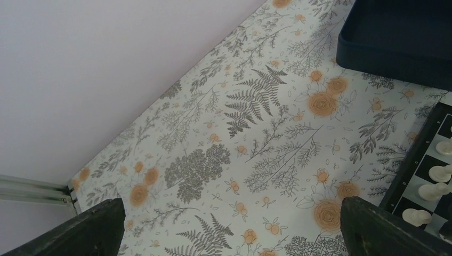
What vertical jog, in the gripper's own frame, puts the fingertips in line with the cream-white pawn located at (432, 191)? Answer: Move the gripper 4 inches down.
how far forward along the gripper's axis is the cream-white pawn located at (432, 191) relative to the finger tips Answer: 6 inches along the approach axis.
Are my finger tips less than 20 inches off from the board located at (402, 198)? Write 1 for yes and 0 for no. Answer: 1
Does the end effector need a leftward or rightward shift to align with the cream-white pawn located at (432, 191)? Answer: Looks like right.
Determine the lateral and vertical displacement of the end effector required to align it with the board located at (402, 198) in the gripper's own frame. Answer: You'd move 8 inches right and 5 inches down.
